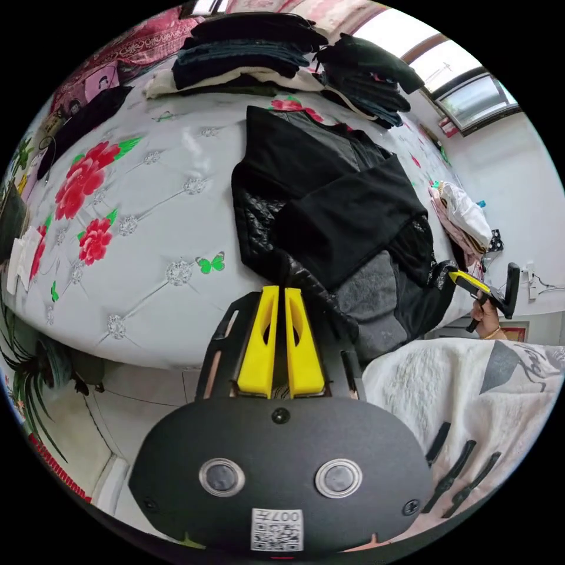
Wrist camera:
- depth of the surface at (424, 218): 46.7 cm
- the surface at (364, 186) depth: 36.7 cm
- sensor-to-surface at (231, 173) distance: 30.6 cm
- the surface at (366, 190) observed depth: 36.9 cm
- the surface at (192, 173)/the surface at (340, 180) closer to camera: The surface at (192, 173)
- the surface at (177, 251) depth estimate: 26.0 cm
